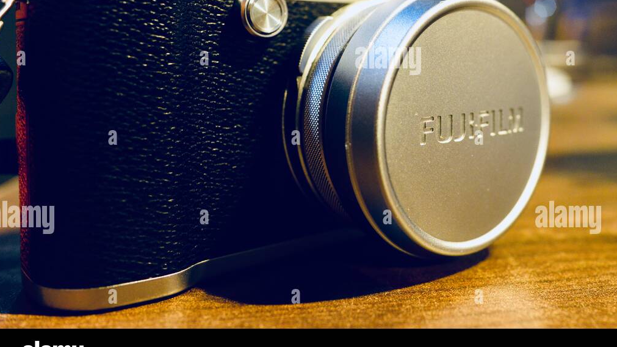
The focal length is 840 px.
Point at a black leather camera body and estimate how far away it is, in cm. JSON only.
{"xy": [247, 100], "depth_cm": 18.0}
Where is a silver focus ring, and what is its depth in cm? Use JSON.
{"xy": [317, 110], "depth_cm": 17.6}
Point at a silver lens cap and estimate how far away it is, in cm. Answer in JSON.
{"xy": [426, 118], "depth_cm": 17.3}
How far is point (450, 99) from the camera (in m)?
0.18
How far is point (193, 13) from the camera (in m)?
0.17
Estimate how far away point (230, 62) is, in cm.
17.7
